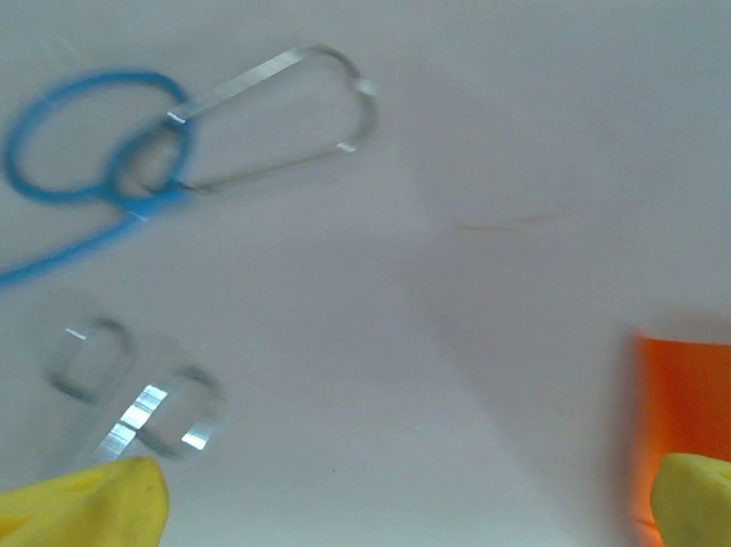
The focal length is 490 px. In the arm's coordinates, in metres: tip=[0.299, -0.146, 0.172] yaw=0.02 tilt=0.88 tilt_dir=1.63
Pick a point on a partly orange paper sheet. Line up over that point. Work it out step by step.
Partly orange paper sheet: pixel (722, 402)
Spot straight below the gripper: (424, 508)
Error right in the image: about 0.148 m
Error up in the image: about 0.046 m
Image right, in the arm's axes = (cos(yaw), sin(yaw)) = (cos(0.02), sin(0.02)) = (1.000, 0.020)
Image up, in the arm's axes = (-sin(yaw), cos(yaw)) = (-0.020, 1.000)
Move = error right * image right + error up * image up = 0.148 * (1.000, 0.020) + 0.046 * (-0.020, 1.000) = (0.147, 0.049) m
Target = tip + move = (0.299, -0.146) + (0.147, 0.049) = (0.446, -0.097) m
Distance to move = sqrt(0.147^2 + 0.049^2) = 0.155 m
Lined up already (within 0.02 m)? 0.155 >= 0.02, so no
